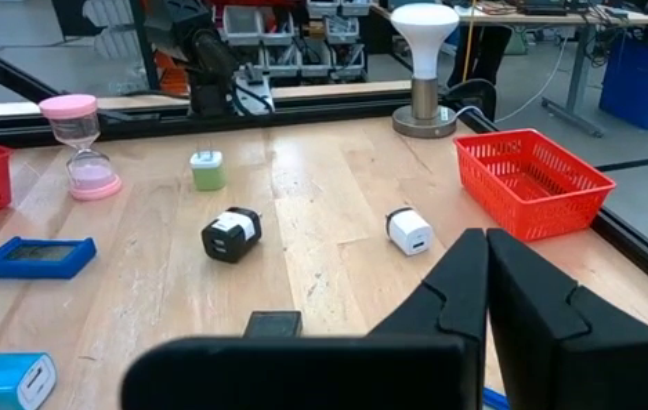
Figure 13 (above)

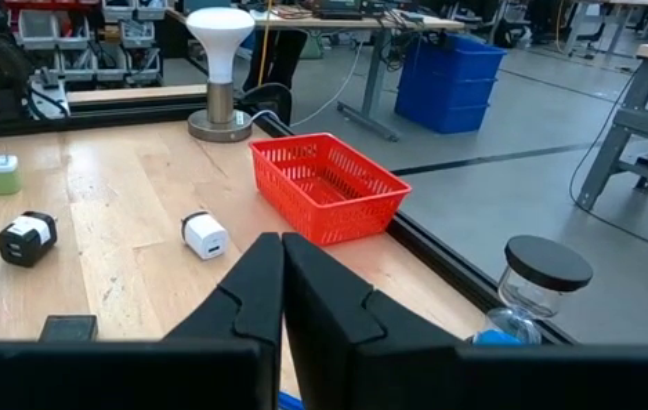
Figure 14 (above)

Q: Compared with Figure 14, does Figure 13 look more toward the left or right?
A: left
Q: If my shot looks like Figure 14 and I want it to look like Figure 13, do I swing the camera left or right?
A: left
